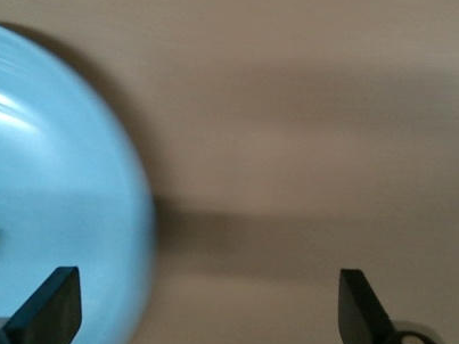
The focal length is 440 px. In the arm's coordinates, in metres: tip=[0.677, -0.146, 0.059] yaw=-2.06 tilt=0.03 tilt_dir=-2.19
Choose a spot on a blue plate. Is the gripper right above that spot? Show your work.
Blue plate: at (7, 178)
Where the gripper would land: (214, 237)
Error right in the picture ≈ -0.102 m
Error up in the picture ≈ 0.034 m
Picture right, in the arm's axes = (cos(yaw), sin(yaw)) = (cos(-2.06), sin(-2.06)) = (-0.470, -0.883)
Picture up, in the arm's axes = (-sin(yaw), cos(yaw)) = (0.883, -0.470)
Move = error right * picture right + error up * picture up = -0.102 * (-0.470, -0.883) + 0.034 * (0.883, -0.470) = (0.078, 0.074) m
Goal = tip + move = (0.677, -0.146) + (0.078, 0.074) = (0.755, -0.072) m
Length of the move = sqrt(0.078^2 + 0.074^2) = 0.108 m
Lined up (within 0.02 m)? 0.108 >= 0.02, so no
